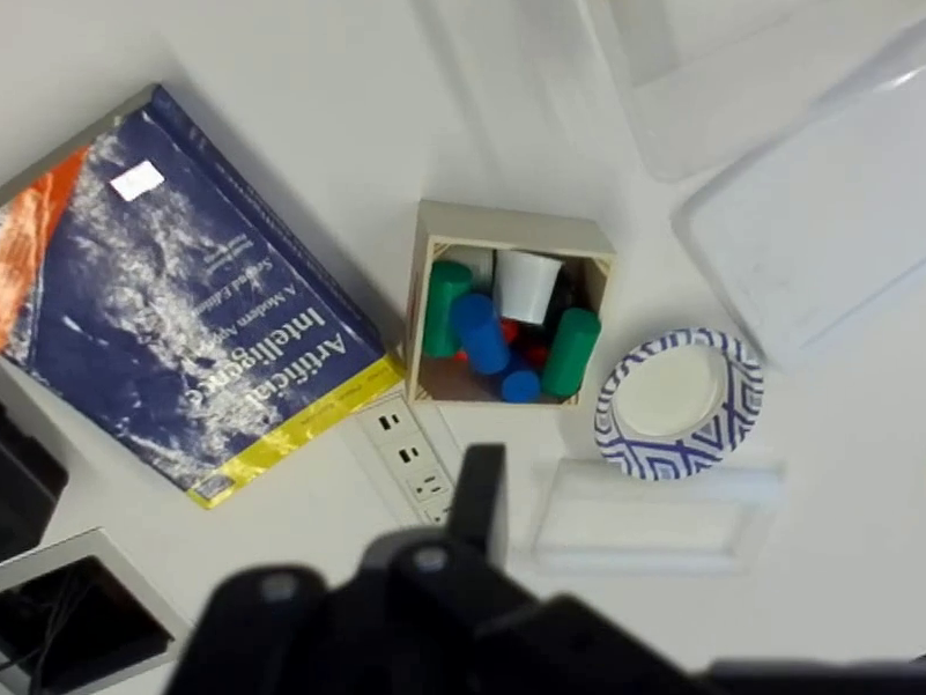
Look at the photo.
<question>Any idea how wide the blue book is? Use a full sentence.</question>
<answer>The width of the blue book is 24.0 cm.</answer>
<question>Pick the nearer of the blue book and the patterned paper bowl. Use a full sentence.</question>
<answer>Checking the blue book against the patterned paper bowl, the one with less depth is the blue book.</answer>
